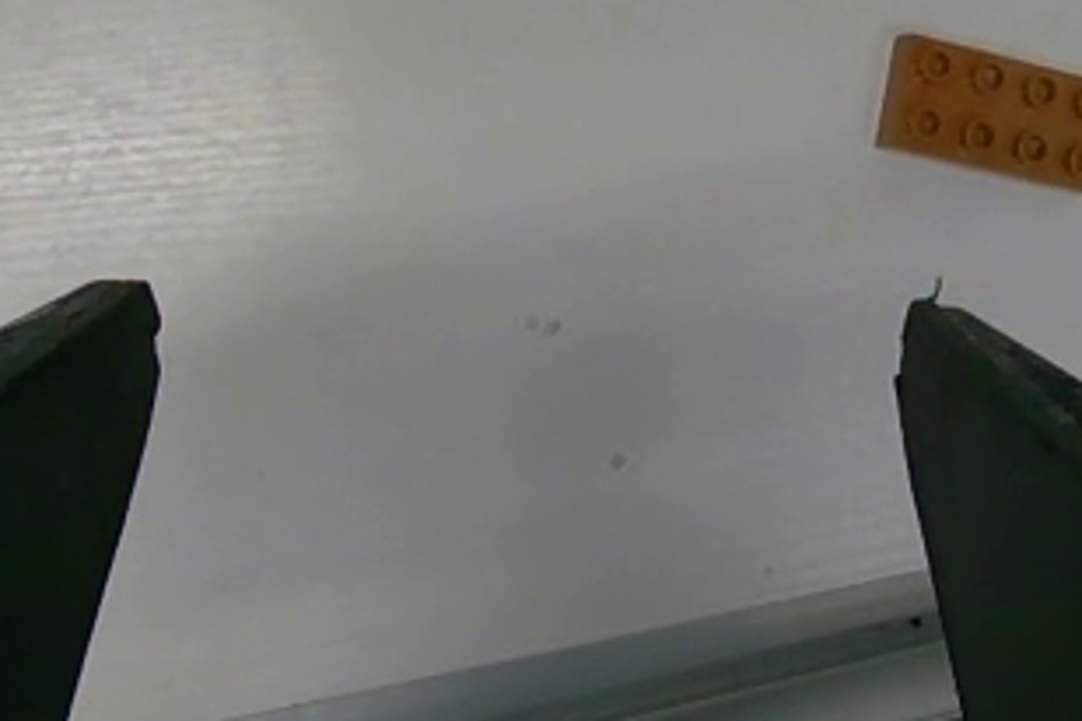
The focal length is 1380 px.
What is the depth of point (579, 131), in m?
0.36
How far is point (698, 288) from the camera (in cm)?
36.3
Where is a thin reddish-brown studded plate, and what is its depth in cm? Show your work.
Pixel: (975, 106)
Edge pixels: (984, 170), (1009, 57)
Apparent span = √((1009 - 984)² + (170 - 57)²) = 116 px
Actual span ≈ 3.1 cm
Distance = focal length × actual span / apparent span = 1380 × 3.1 / 116 = 36.9 cm
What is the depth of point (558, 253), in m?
0.35
